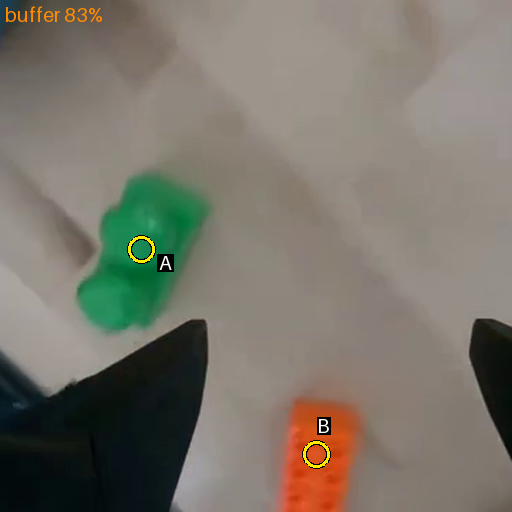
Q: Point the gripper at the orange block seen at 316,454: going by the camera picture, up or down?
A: It's down.
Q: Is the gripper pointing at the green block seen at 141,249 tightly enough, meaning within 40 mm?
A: no
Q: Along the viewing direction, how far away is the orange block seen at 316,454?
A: 231 mm, roughly.
